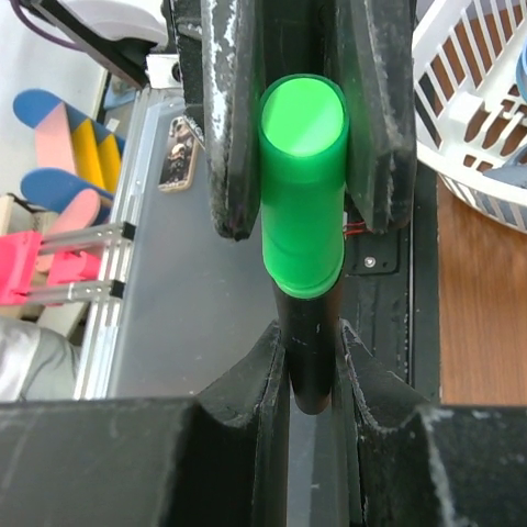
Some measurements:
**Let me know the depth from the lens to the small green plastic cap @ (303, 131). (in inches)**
2.7 in

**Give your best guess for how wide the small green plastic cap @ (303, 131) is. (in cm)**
1.5 cm

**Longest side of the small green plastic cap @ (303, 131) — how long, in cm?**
4.4 cm

